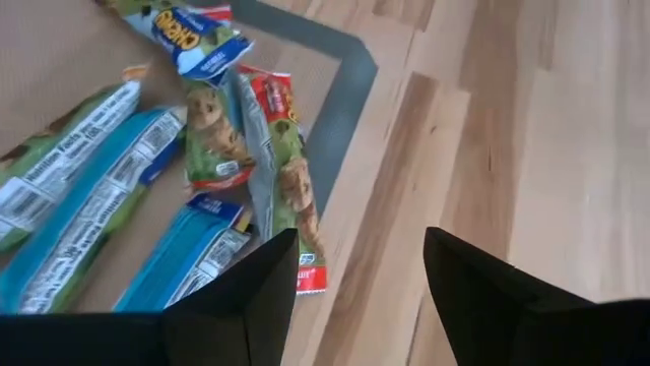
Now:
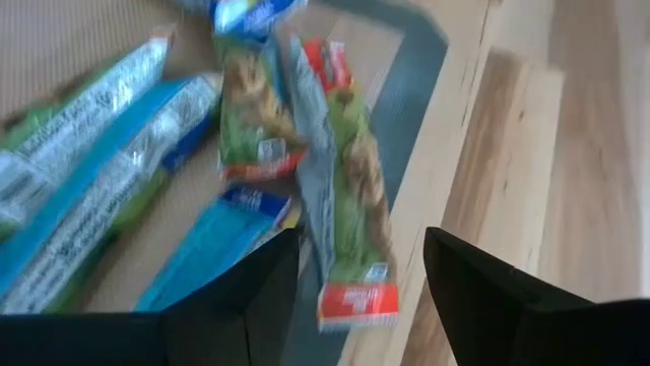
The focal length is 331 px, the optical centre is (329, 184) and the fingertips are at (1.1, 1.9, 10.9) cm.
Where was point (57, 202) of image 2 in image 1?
[60, 217]
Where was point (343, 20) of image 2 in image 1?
[290, 49]
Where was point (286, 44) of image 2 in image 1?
[238, 79]
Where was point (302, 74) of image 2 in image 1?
[250, 106]
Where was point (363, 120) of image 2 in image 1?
[295, 146]
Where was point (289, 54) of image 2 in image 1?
[242, 85]
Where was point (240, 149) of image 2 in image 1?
[202, 169]
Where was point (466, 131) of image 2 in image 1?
[388, 142]
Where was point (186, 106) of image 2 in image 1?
[158, 137]
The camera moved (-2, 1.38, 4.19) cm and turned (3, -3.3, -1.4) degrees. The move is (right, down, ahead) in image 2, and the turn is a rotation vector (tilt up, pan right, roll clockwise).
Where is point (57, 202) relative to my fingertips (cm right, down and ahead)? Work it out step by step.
In image 1: (60, 217)
Lens distortion: small
Without the rotation = (60, 217) rotated by (-3, 3.3, 1.4) degrees = (88, 227)
Disparity in x = 88 - 57 = 31 px
Pixels from centre = 88 - 329 = -241 px
Depth = (focal length × move right - pixels from centre × move ahead) / disparity = (331 × (-2) - (-241) × 4.19) / 31 = (-662 - (-1009.79)) / 31 = 347.79 / 31 = 11.2 cm
Right of the camera ≈ -9.4 cm
Down from the camera ≈ 0.6 cm
From the fingertips = (right, down, depth) - fingertips = (-9.4, 0.6, 11.2) - (1.1, 1.9, 10.9) = (-10.5, -1.3, 0.3) cm
If I closed now, would that point be between the fingertips? no
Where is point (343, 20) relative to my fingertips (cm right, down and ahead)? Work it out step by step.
In image 1: (290, 49)
Lens distortion: small
Without the rotation = (290, 49) rotated by (-3, 3.3, 1.4) degrees = (313, 69)
Disparity in y = 69 - 20 = 49 px
Pixels from centre = 69 - 184 = -115 px
Depth = (focal length × move down - pixels from centre × move ahead) / disparity = (331 × 1.38 - (-115) × 4.19) / 49 = (456.78 - (-481.85)) / 49 = 938.63 / 49 = 19.2 cm
Right of the camera = (x - centre x) × depth / focal length = (343 - 329) × 19.2 / 331 = 0.8 cm
Down from the camera = (y - centre y) × depth / focal length = (20 - 184) × 19.2 / 331 = -9.5 cm
From the fingertips = (right, down, depth) - fingertips = (0.8, -9.5, 19.2) - (1.1, 1.9, 10.9) = (-0.3, -11.4, 8.3) cm
If I closed now, would that point be between the fingertips? no
